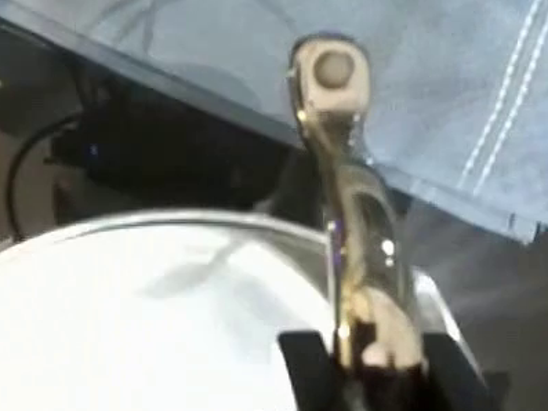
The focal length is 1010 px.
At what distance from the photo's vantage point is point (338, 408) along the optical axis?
140mm

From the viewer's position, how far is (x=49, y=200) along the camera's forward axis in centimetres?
41.3

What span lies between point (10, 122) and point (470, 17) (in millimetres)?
200

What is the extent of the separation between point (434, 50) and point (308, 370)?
0.317 metres

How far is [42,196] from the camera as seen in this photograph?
0.412 meters

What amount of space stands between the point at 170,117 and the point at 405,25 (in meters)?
0.107

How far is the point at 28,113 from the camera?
1.323 ft

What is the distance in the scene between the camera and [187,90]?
1.374 feet

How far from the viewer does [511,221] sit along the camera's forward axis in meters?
0.479

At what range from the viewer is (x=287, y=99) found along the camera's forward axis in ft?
1.411

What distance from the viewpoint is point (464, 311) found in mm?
484

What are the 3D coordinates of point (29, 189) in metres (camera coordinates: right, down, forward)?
(-0.100, -0.006, 0.410)

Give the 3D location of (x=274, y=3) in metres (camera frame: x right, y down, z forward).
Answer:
(-0.001, -0.081, 0.421)

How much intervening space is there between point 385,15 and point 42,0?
0.144m

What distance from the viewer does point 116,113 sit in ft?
1.357

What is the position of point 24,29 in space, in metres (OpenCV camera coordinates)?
(-0.097, -0.068, 0.393)
